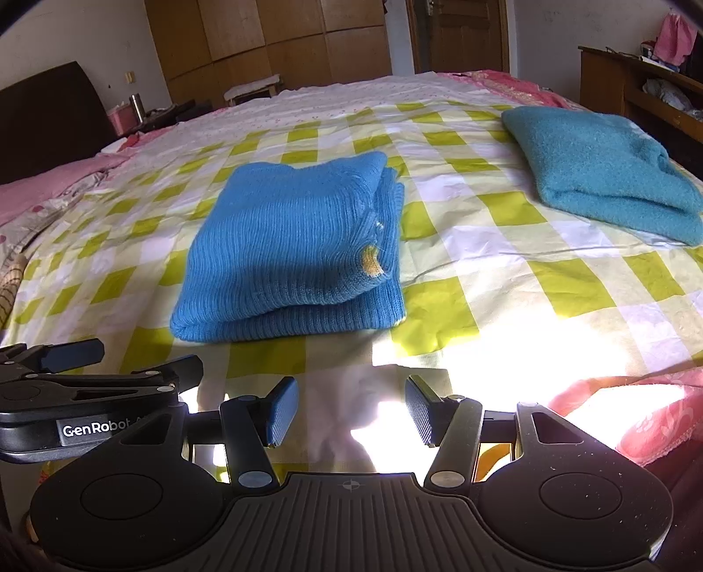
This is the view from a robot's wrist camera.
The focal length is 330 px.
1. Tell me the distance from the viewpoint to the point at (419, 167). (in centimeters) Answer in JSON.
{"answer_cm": 35.3}
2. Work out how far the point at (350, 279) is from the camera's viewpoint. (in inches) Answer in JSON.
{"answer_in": 7.3}
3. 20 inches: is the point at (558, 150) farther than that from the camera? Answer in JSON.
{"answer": false}
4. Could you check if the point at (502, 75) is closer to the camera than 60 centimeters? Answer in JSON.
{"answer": false}
